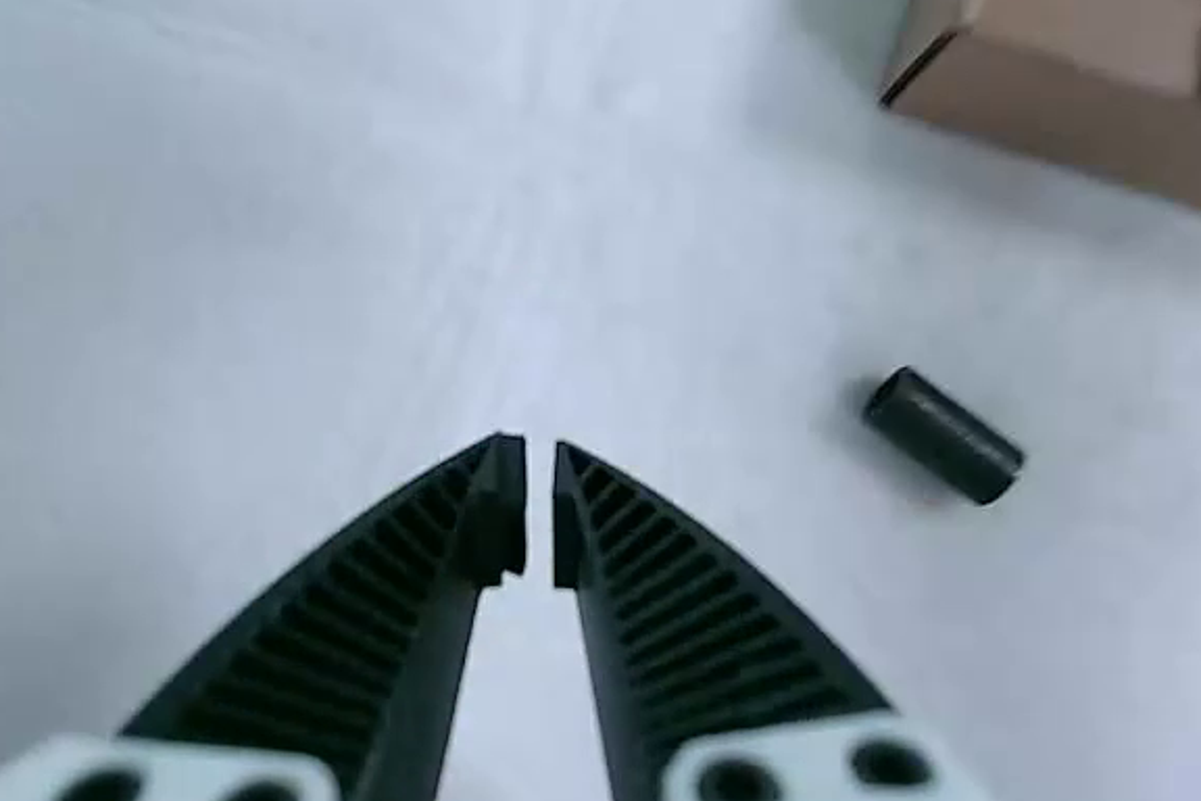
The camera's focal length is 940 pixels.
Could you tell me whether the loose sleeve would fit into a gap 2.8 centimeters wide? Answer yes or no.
yes
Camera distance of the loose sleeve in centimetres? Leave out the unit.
22.2
